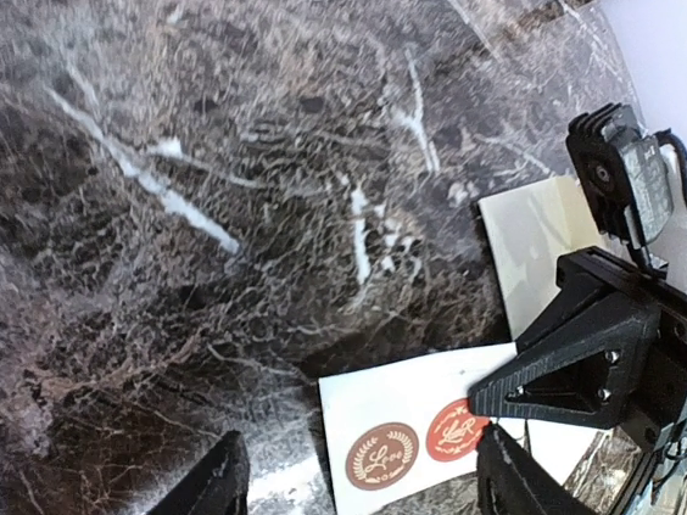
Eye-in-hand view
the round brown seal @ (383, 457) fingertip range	6.7 centimeters
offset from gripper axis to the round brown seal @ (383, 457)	right: 0.8 centimeters; down: 5.6 centimeters
